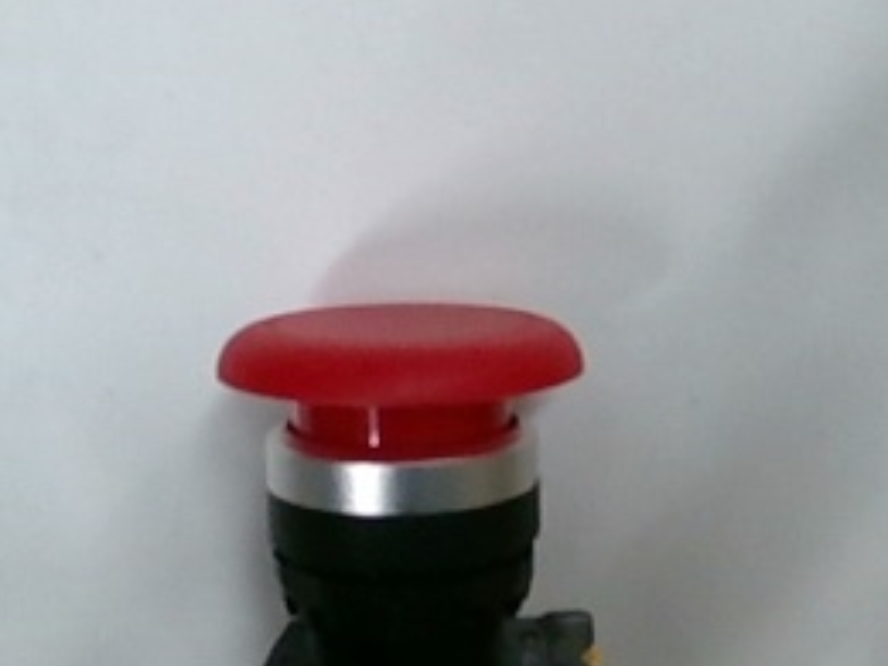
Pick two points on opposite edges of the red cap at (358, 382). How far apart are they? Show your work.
True span ≈ 3.4 cm
Edges: (230, 382), (558, 382)
Apparent span = 558 − 230 = 328 px
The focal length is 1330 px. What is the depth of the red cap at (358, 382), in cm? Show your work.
Depth = focal length × true span ÷ apparent span = 1330 × 3.4 ÷ 328 = 13.8 cm
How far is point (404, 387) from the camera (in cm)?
13.1
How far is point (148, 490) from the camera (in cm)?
16.4
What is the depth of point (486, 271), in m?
0.16
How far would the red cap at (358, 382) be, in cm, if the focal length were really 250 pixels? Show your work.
Depth = focal length × true span ÷ apparent span = 250 × 3.4 ÷ 328 = 2.6 cm
